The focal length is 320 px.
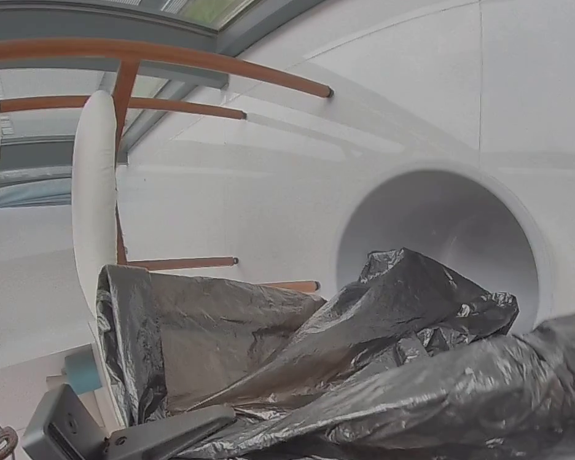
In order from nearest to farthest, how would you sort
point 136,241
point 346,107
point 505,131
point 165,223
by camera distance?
point 505,131 < point 346,107 < point 165,223 < point 136,241

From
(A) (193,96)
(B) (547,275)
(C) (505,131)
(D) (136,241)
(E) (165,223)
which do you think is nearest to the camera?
(B) (547,275)

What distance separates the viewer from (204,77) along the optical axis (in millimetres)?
974

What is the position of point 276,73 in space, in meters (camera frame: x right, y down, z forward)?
(-0.029, -0.279, 0.579)

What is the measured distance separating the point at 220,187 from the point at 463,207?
0.805 metres

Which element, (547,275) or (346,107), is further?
(346,107)

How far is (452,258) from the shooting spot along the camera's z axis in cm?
43.6

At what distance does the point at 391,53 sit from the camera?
55.9cm

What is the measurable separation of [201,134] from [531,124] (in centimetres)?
102.8

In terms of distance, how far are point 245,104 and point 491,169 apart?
712mm

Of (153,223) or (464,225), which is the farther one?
(153,223)

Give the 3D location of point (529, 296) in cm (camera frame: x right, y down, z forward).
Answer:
(31.6, 7.2, 33.6)

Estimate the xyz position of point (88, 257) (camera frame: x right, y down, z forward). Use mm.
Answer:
(-284, 24, 441)

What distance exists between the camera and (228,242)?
1.015m

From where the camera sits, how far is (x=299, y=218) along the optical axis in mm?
748

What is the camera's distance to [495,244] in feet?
1.244

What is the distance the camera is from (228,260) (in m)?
0.953

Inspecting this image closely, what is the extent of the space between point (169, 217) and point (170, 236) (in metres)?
0.079

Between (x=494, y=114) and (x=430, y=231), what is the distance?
0.213 meters

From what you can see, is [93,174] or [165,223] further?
[165,223]

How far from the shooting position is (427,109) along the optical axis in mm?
500

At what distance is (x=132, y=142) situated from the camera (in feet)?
6.218

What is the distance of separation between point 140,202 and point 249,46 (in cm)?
116.1
